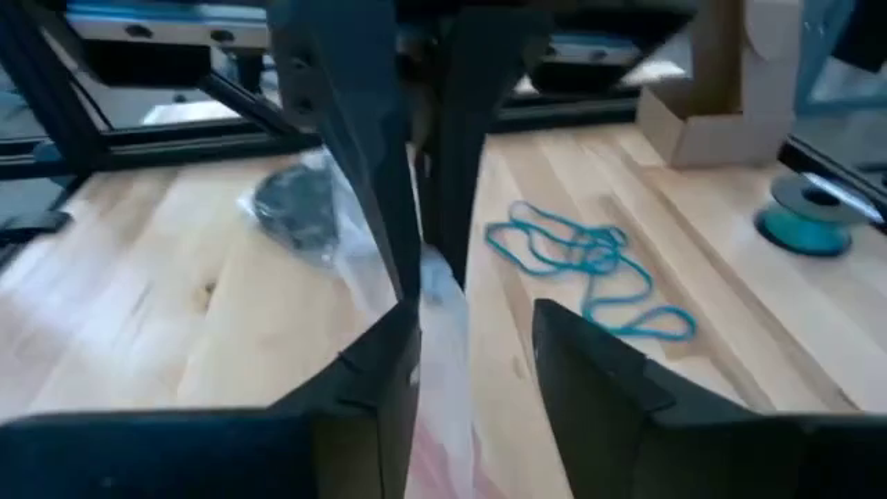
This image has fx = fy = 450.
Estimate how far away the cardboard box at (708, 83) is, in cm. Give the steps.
Physical size ~ 13.0 cm
Opposite edges: (654, 83), (794, 83)
Size in pixels = 794 - 654 = 140 px
Distance = focal length * physical size / size in pixels = 450 * 13.0 / 140 = 41.8 cm
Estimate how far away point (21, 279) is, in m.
0.364
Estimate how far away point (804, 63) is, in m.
1.279
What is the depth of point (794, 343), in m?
0.285
